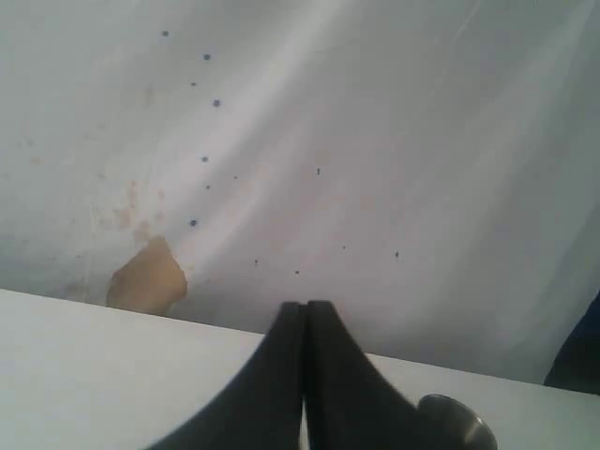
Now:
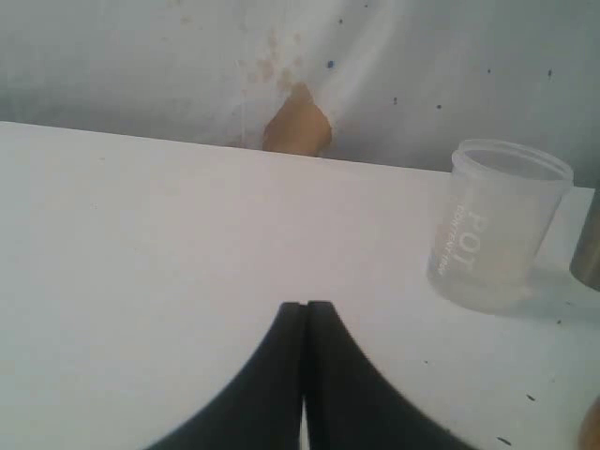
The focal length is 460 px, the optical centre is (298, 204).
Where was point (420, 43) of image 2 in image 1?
[284, 217]
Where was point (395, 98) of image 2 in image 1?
[255, 261]
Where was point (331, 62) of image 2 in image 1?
[194, 221]
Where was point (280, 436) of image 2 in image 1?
on the gripper
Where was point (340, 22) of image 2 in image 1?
[208, 187]
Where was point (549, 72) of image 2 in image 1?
[396, 254]
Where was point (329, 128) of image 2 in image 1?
[185, 283]
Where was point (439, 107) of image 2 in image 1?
[297, 272]
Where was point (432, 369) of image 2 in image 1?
out of view
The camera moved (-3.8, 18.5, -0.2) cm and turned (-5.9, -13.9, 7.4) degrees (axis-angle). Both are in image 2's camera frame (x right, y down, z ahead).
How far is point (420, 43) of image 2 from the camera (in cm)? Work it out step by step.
Match in image 1: (284, 217)
Lens distortion: small
Without the rotation = (284, 217) rotated by (5.9, 13.9, -7.4) degrees = (396, 164)
Disparity in y = 164 - 43 = 121 px
Pixels from centre = 164 - 204 = -40 px
Depth = (focal length * move down - pixels from centre * move ahead) / disparity = (460 * 18.5 - (-40) * (-0.2)) / 121 = (8510 - 8) / 121 = 8502 / 121 = 70.3 cm
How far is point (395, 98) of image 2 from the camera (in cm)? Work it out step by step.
Match in image 1: (255, 261)
Lens distortion: small
Without the rotation = (255, 261) rotated by (5.9, 13.9, -7.4) degrees = (372, 211)
Disparity in y = 211 - 98 = 113 px
Pixels from centre = 211 - 204 = 7 px
Depth = (focal length * move down - pixels from centre * move ahead) / disparity = (460 * 18.5 - 7 * (-0.2)) / 113 = (8510 - (-1.4)) / 113 = 8511.4 / 113 = 75.3 cm
